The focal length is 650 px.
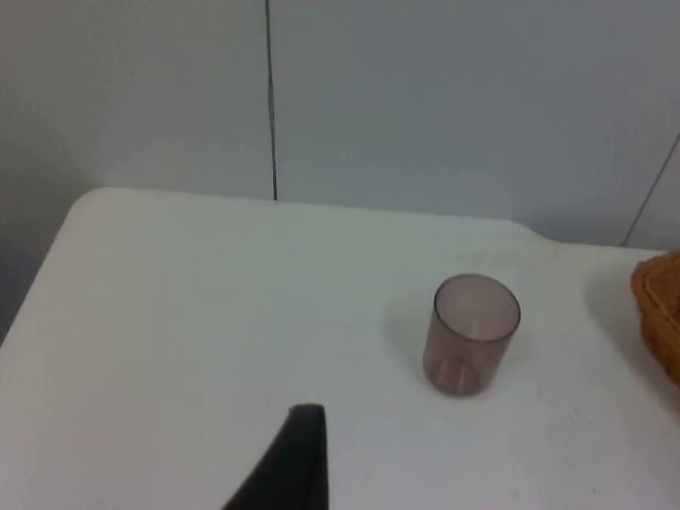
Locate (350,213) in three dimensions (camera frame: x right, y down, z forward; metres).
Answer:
(0.007, -0.060, 0.732)

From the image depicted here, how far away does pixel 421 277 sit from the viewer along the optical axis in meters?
0.67

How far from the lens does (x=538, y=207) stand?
0.73 metres

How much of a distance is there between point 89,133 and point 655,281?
577mm

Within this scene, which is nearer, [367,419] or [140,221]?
[367,419]

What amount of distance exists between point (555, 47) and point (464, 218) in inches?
8.34

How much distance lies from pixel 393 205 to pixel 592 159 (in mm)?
213

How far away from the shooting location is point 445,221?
733 millimetres

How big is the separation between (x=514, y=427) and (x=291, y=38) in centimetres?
39.5

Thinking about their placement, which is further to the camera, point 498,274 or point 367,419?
point 498,274

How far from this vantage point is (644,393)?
59.3cm

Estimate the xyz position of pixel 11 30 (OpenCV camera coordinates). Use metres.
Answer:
(-0.300, -0.213, 0.591)

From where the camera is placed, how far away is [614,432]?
563 millimetres

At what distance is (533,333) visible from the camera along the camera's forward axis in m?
0.63

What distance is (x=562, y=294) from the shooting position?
667mm

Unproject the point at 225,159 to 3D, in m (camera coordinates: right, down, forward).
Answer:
(-0.126, -0.114, 0.696)

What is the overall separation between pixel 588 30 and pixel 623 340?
289 mm

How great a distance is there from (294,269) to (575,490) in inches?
12.84

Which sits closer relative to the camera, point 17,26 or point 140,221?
point 17,26

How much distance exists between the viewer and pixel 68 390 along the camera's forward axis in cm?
55.6

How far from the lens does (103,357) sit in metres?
0.58
